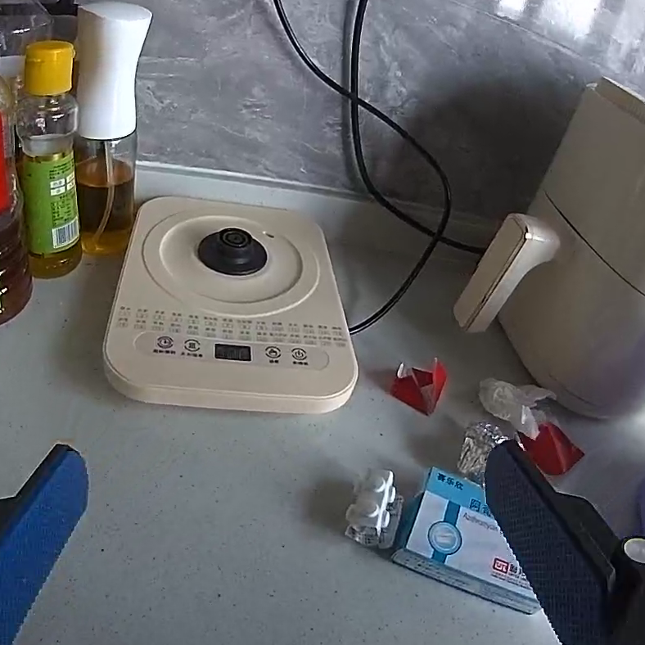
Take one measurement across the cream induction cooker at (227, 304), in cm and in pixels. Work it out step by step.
Real size ~ 16.8 cm
Endpoints: (115, 295), (344, 315)
Apparent size = sqrt((344 - 115)**2 + (315 - 295)**2) = 230 px
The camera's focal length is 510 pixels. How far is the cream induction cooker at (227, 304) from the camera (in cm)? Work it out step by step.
Depth = focal length * real size / apparent size = 510 * 16.8 / 230 = 37.3 cm
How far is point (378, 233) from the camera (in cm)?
50.2
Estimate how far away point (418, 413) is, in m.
0.36
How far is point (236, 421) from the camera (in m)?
0.32
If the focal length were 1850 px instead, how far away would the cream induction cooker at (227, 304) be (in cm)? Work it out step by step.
Depth = focal length * real size / apparent size = 1850 * 16.8 / 230 = 135.1 cm
